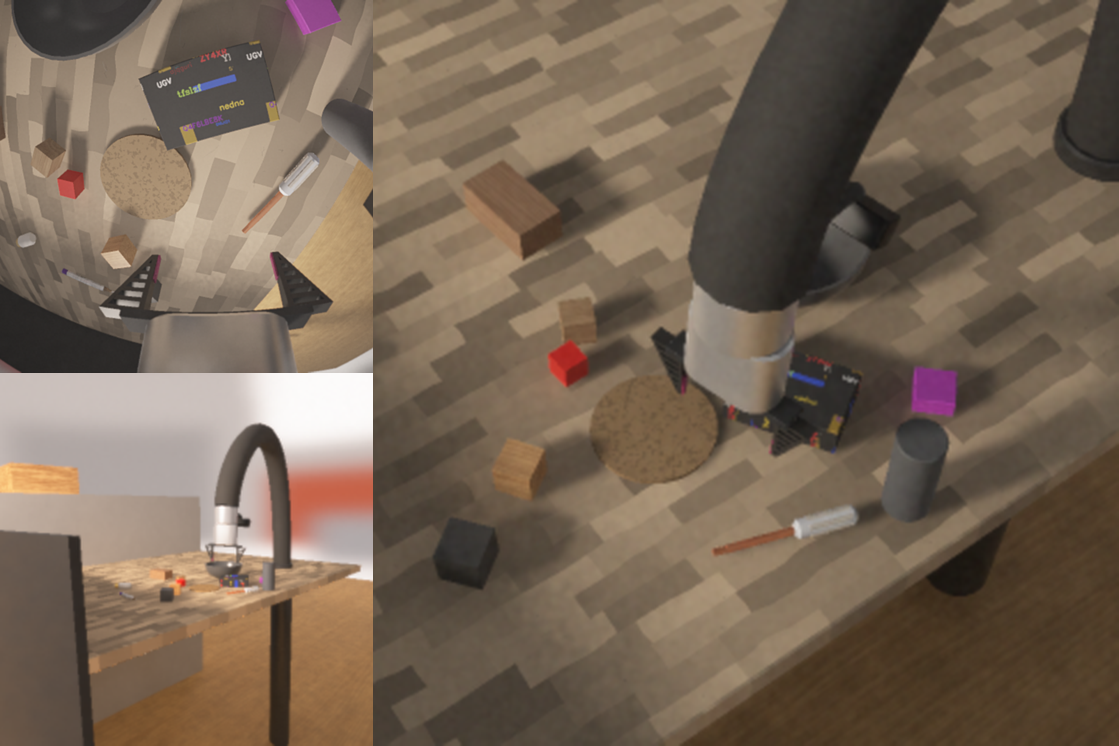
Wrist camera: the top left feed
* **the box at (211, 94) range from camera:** 15 cm
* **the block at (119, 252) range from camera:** 25 cm
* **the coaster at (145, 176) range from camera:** 22 cm
